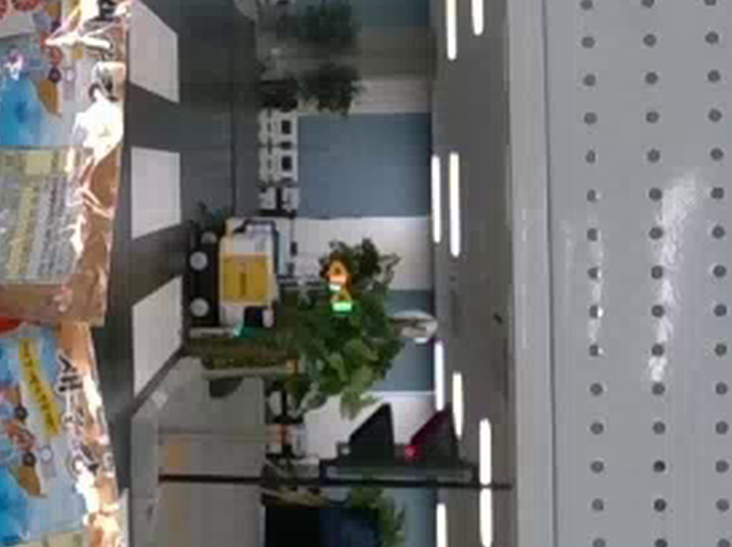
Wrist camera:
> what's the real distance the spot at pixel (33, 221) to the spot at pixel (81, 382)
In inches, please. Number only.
3
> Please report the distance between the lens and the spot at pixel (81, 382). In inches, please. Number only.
18
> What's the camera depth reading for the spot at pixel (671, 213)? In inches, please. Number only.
18
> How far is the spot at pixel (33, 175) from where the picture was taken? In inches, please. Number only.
16
